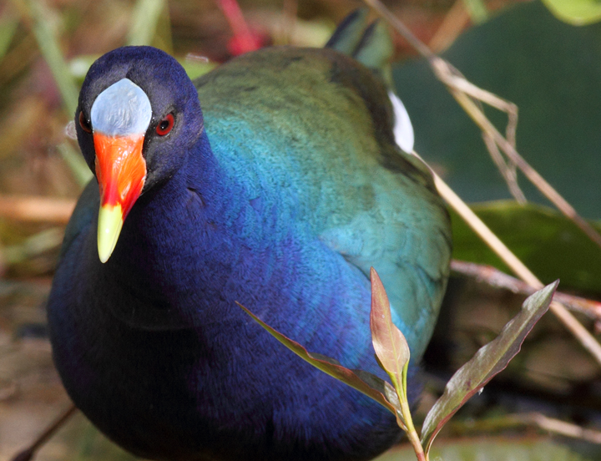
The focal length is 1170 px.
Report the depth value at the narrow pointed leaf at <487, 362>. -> ~277 millimeters
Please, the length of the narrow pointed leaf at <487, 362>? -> ~50 millimeters
